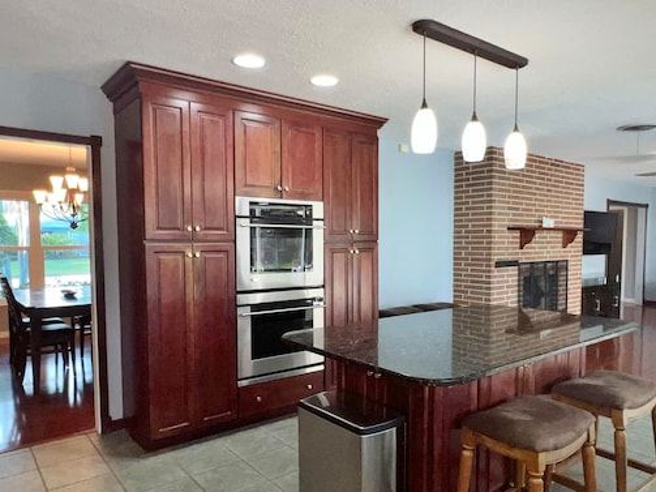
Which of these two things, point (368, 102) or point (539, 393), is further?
point (368, 102)

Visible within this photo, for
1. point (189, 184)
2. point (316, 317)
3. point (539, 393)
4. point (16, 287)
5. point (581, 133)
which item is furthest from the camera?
point (16, 287)

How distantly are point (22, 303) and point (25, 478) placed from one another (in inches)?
79.9

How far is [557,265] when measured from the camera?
18.1 ft

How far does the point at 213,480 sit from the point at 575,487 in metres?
1.82

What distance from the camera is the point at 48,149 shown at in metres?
5.23

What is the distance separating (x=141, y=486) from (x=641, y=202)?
8615 mm

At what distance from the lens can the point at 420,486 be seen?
187 centimetres

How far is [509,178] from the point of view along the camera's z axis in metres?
4.84

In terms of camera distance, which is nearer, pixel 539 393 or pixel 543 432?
pixel 543 432

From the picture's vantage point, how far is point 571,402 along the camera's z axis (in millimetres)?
2119

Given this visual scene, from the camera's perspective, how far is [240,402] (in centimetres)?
314

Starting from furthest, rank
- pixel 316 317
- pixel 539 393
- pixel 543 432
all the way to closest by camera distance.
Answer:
pixel 316 317 → pixel 539 393 → pixel 543 432

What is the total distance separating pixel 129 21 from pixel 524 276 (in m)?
4.48

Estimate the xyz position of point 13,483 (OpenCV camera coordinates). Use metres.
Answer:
(-1.64, 1.24, 2.58)

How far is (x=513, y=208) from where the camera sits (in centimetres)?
488

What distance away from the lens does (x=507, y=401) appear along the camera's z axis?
2.02 metres

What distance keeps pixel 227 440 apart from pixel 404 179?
2.85 metres

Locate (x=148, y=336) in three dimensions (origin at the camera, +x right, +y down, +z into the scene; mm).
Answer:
(-1031, 518, 2790)

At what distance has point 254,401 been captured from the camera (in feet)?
10.5

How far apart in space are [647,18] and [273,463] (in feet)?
9.41

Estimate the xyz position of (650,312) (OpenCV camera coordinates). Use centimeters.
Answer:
(546, 113, 772)

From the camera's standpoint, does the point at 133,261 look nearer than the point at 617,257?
Yes
